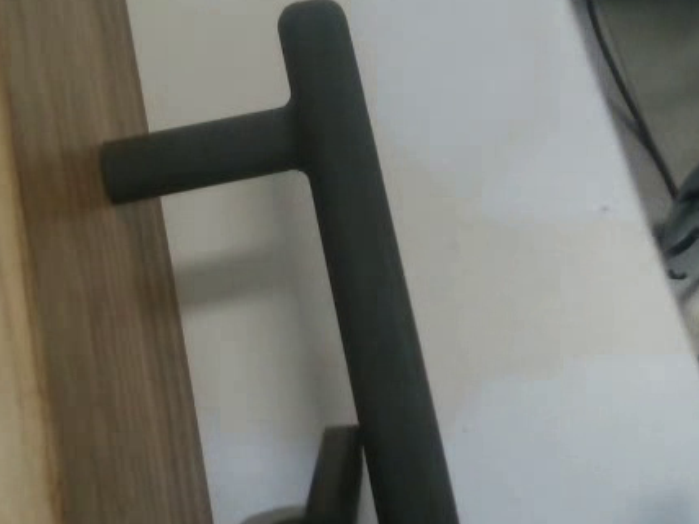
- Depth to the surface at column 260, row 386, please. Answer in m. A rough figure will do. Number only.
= 0.27
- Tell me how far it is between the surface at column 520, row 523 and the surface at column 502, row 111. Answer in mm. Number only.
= 116
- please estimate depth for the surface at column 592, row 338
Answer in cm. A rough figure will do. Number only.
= 26
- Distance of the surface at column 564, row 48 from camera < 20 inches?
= Yes
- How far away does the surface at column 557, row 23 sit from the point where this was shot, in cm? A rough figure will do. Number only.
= 29
